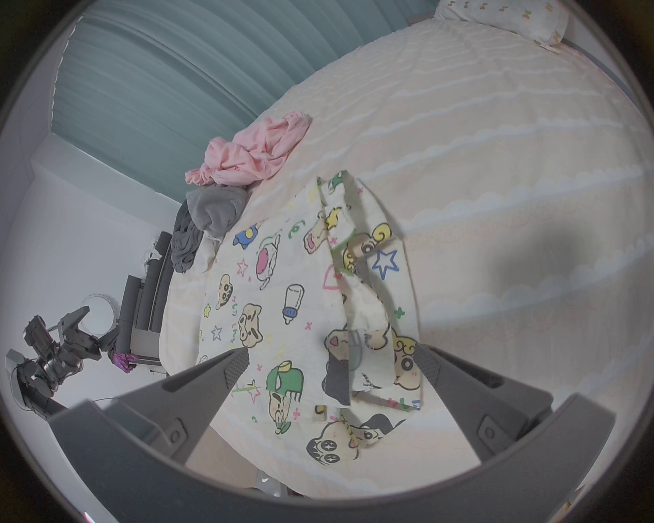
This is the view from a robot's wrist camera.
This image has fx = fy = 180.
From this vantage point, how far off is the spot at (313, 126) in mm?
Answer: 328mm
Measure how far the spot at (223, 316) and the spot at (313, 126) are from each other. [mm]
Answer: 402mm
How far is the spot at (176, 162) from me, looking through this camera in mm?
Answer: 1334mm
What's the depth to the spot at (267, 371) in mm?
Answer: 153mm
